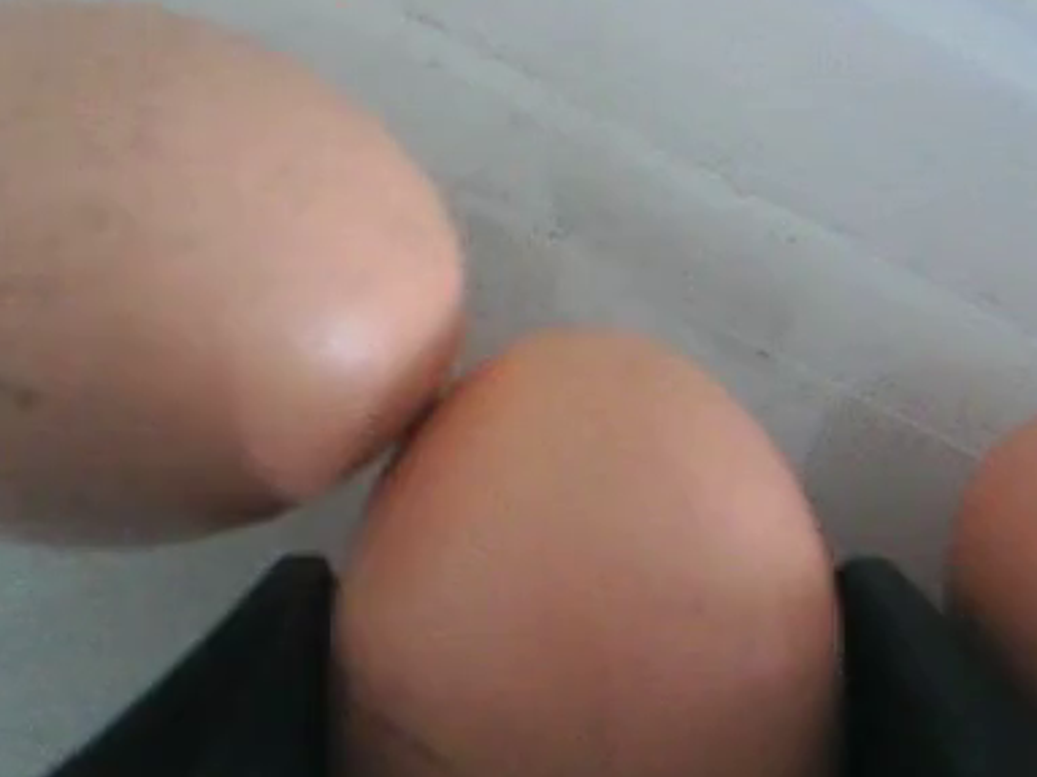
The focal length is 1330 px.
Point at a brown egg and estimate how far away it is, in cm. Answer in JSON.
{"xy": [82, 274], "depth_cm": 9.0}
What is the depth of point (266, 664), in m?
0.096
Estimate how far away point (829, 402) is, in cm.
14.3
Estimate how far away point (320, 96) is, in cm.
10.5
